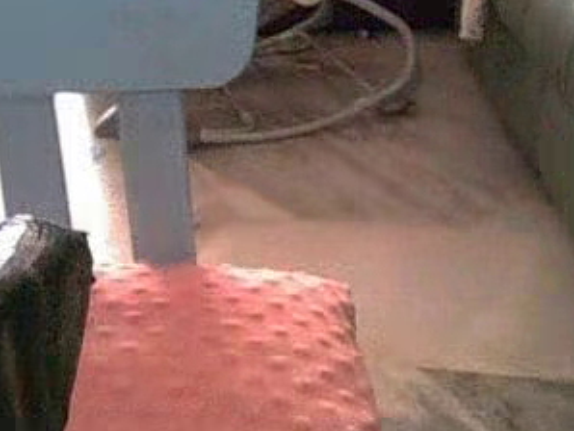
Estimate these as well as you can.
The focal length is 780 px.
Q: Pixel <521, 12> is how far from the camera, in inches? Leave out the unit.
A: 42.1
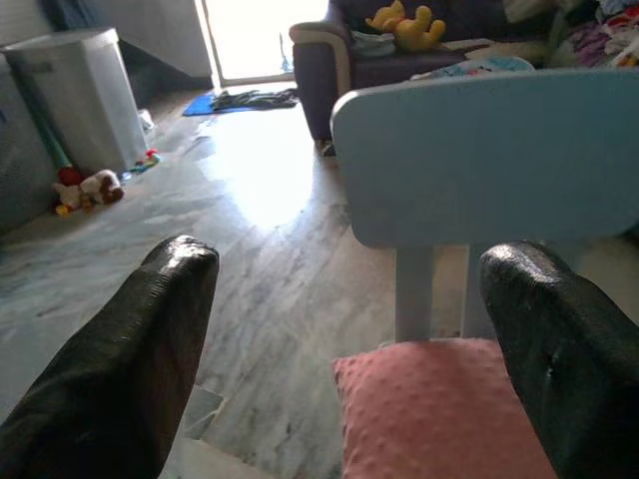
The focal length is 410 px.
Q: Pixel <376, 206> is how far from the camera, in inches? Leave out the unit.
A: 17.9
